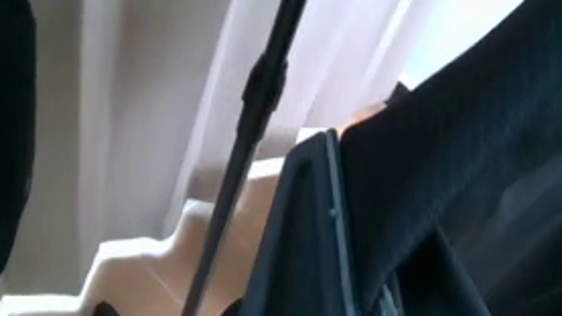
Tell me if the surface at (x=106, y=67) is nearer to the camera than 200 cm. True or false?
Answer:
True.
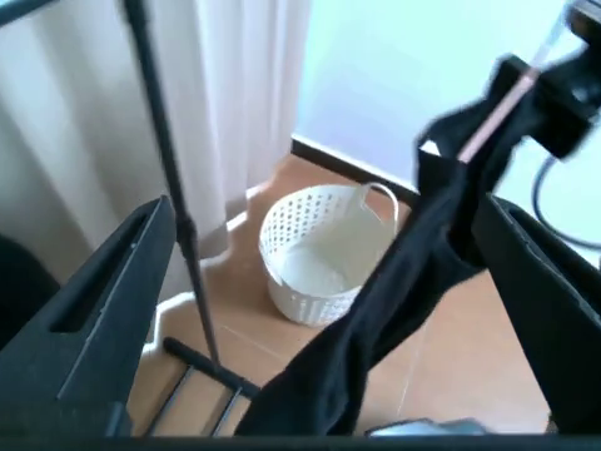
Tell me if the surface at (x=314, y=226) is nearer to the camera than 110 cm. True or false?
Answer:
False.
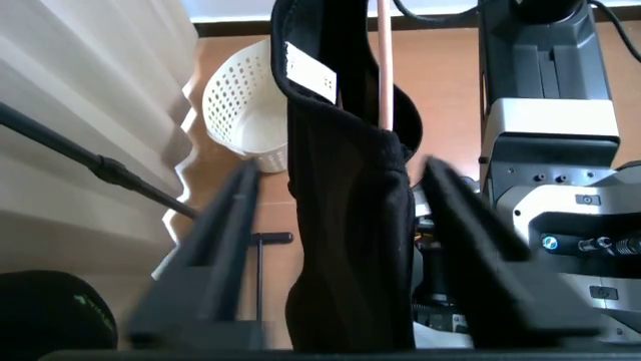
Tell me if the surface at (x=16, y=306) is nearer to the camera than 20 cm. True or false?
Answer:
False.
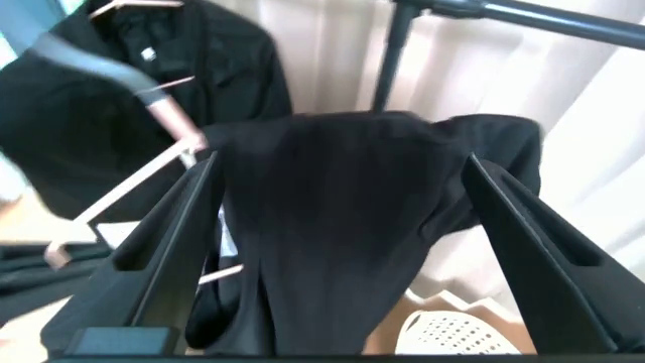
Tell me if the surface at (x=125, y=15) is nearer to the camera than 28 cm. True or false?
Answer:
False.
